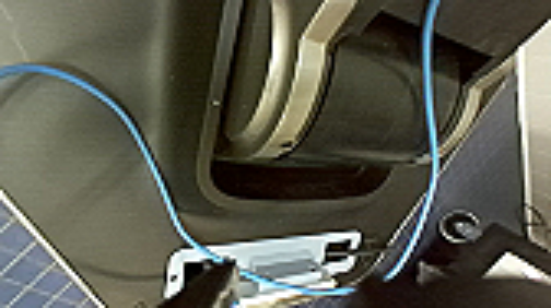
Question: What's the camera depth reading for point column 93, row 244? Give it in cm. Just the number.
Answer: 21.3

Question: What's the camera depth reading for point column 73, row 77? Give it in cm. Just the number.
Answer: 17.6

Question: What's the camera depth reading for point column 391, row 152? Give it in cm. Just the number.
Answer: 21.2

